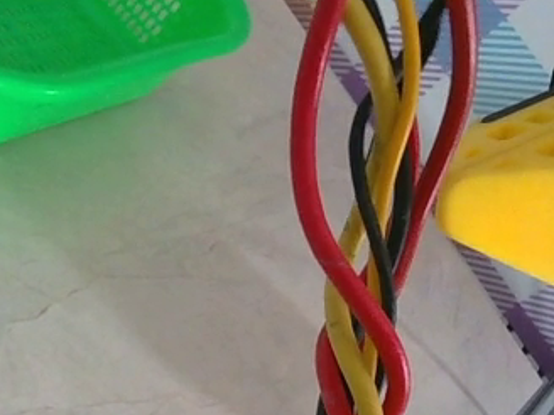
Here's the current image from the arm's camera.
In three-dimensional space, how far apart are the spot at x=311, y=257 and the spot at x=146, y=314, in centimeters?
I get 17 centimeters.

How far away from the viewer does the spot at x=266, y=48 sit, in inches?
The depth is 27 inches.

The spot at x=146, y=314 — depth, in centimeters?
I'd say 41 centimeters.

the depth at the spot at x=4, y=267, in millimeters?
Roughly 377 millimeters.

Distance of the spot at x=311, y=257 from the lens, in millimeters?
Depth: 543 millimeters.

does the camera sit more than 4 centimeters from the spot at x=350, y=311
Yep.

